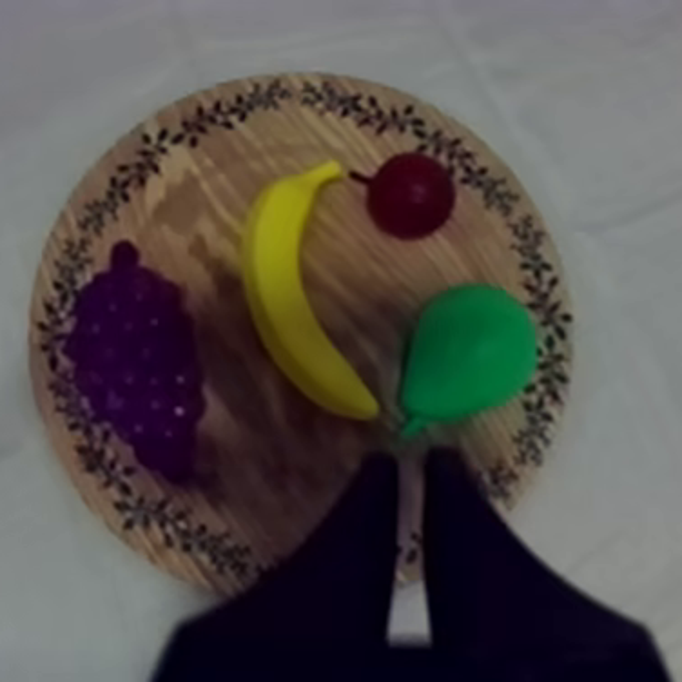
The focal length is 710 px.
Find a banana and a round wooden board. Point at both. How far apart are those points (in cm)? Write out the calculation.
Banana: at (307, 356), depth ≈ 34.6 cm
Round wooden board: at (167, 193), depth ≈ 37.4 cm
Gap across the image ≈ 12.8 cm
Depth gap = 37.4 − 34.6 = 2.8 cm
Total distance = √(gap across the image² + depth gap²) = √(12.8² + 2.8²) = 13.1 cm
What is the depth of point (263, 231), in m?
0.353
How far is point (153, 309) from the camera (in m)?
0.325
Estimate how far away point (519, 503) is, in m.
0.391
